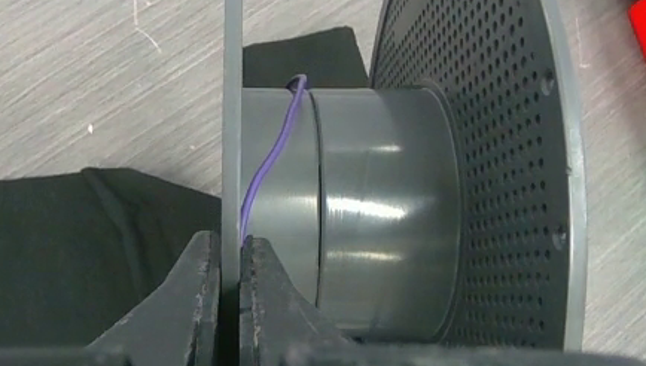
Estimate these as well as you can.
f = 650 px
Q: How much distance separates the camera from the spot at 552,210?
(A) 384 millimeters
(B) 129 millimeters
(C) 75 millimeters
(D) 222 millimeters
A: B
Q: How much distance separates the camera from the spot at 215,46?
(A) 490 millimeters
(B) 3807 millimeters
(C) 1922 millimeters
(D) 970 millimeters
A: A
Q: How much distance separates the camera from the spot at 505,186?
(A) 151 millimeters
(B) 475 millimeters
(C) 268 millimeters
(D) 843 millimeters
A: A
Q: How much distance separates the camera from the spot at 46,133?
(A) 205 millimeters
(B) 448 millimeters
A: B
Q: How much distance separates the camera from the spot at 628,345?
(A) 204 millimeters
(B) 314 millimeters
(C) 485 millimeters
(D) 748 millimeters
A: C
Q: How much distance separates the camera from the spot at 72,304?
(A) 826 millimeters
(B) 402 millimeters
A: B
